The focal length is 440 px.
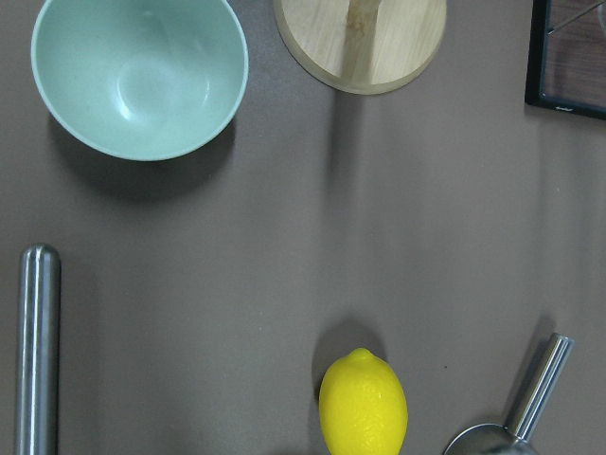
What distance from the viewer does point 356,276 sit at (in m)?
0.36

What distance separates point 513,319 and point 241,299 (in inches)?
9.42

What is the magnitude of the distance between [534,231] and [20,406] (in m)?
0.43

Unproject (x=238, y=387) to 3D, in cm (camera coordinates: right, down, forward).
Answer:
(-5.1, 12.6, 34.2)

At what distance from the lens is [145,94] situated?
0.33 meters

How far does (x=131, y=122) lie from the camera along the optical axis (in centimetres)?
32.6

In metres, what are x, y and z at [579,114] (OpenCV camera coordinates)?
(0.254, -0.103, 0.402)

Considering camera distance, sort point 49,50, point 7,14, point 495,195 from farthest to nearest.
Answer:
point 495,195 → point 7,14 → point 49,50

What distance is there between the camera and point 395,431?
30.0 cm

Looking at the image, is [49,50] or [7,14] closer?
[49,50]

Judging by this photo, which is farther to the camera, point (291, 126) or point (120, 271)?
point (291, 126)

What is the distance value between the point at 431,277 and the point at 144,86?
0.28 m

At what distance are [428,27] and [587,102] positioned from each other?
16.8cm

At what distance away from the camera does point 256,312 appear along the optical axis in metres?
0.35

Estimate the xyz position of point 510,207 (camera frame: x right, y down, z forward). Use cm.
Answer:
(18.4, -1.7, 39.0)

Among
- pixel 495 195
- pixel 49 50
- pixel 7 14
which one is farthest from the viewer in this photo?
pixel 495 195

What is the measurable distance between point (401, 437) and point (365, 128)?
23.8 cm

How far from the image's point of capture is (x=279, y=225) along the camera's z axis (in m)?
0.35

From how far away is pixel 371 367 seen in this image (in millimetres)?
314

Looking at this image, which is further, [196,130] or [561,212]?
[561,212]

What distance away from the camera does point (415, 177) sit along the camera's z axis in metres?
0.37

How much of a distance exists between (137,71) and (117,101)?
28mm

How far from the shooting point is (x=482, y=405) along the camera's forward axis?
379mm
